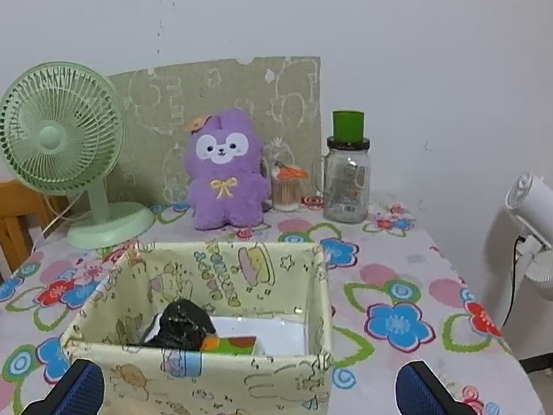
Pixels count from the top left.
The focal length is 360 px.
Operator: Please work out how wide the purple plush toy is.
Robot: Just about 12 centimeters.
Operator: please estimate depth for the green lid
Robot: Its depth is about 51 centimeters.
